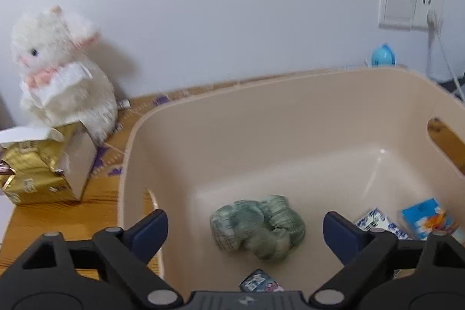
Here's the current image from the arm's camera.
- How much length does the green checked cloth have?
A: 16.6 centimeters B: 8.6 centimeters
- B
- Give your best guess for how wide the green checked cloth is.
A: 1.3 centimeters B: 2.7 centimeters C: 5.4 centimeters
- C
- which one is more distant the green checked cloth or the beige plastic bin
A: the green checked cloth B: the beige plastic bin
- B
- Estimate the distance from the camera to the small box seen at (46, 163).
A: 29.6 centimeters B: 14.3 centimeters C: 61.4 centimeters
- A
